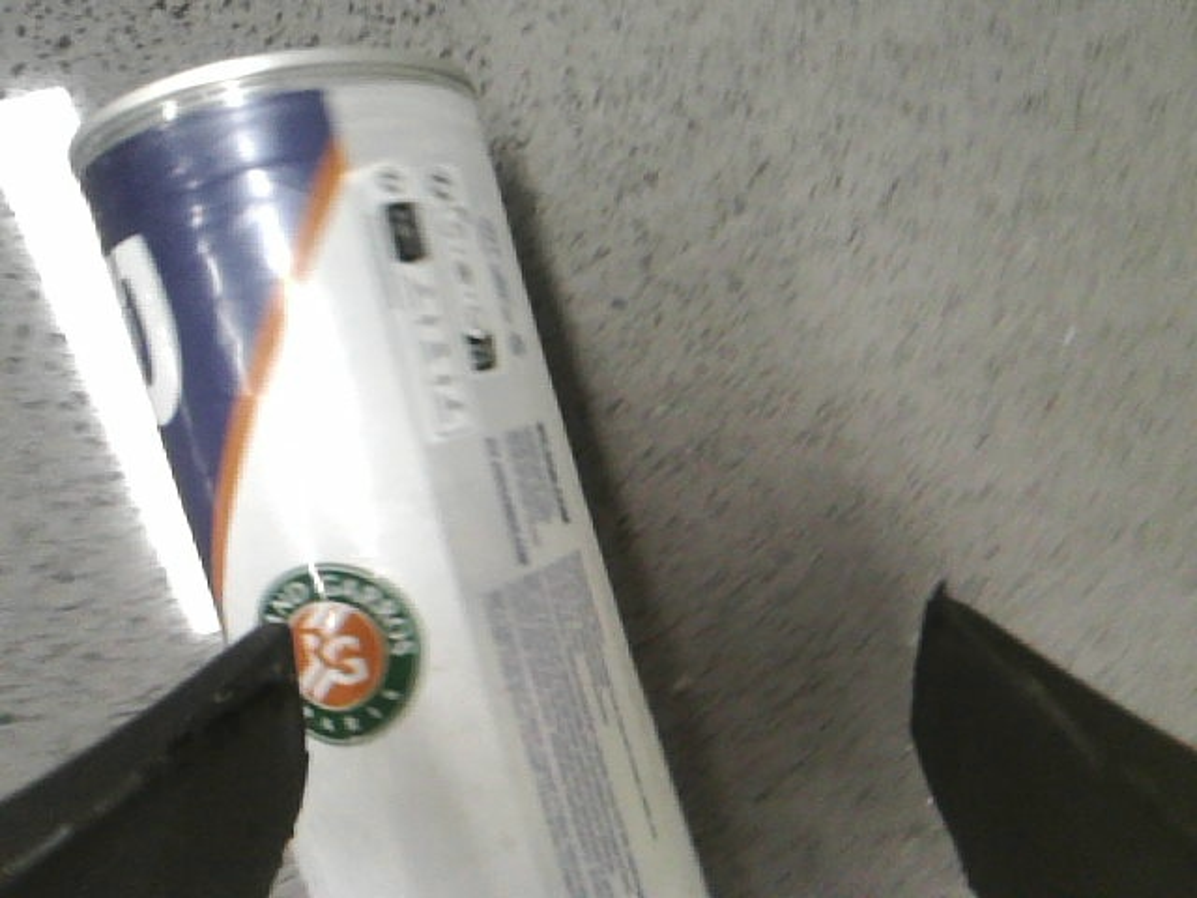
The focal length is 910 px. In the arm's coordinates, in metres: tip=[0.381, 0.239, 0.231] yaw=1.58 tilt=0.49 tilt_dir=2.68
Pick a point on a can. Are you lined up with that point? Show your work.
Can: at (296, 206)
Spot straight below the gripper: (565, 643)
Error right in the picture ~ -0.038 m
Error up in the picture ~ 0.066 m
Picture right, in the arm's axes = (cos(yaw), sin(yaw)) = (cos(1.58), sin(1.58)) = (-0.009, 1.000)
Picture up, in the arm's axes = (-sin(yaw), cos(yaw)) = (-1.000, -0.009)
Move = error right * picture right + error up * picture up = -0.038 * (-0.009, 1.000) + 0.066 * (-1.000, -0.009) = (-0.066, -0.039) m
Goal = tip + move = (0.381, 0.239) + (-0.066, -0.039) = (0.315, 0.200) m
Length of the move = sqrt((-0.066)**2 + (-0.039)**2) = 0.077 m
Lined up (within 0.02 m)? 0.077 >= 0.02, so no
